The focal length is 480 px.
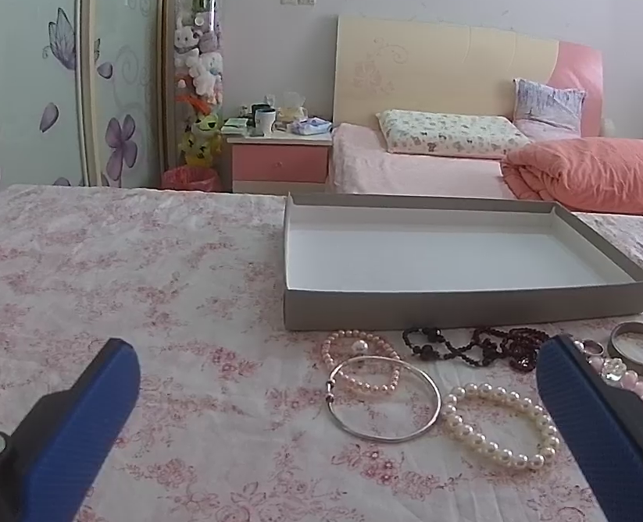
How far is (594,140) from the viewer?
4.616ft

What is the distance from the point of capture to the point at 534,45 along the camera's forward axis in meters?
2.11

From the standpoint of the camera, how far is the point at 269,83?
7.430ft

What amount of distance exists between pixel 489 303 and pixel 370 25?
6.873 ft

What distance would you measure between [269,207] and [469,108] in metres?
1.99

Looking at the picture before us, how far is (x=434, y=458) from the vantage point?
243 mm

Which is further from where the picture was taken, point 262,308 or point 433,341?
point 262,308

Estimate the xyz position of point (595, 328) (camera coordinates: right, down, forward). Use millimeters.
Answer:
(227, 61, 352)

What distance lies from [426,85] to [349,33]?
45.8 centimetres

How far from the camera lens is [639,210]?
1.20m

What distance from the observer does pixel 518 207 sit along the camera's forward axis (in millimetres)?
531

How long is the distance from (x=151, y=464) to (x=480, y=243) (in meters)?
0.39

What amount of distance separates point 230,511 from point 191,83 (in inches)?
84.88

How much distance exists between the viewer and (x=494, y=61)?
214.8cm

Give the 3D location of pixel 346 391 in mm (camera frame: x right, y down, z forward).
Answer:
(15, 82, 293)

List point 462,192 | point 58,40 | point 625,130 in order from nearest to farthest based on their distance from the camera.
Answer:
point 58,40
point 462,192
point 625,130

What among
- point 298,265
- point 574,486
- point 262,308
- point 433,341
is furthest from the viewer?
point 298,265

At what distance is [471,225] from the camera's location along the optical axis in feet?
1.74

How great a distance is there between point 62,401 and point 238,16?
7.837 ft

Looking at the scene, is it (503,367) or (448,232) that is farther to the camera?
(448,232)

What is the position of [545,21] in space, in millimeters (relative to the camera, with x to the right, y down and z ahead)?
(1186, -1244, 2104)

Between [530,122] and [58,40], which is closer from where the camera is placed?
[58,40]

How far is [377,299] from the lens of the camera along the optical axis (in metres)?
0.33
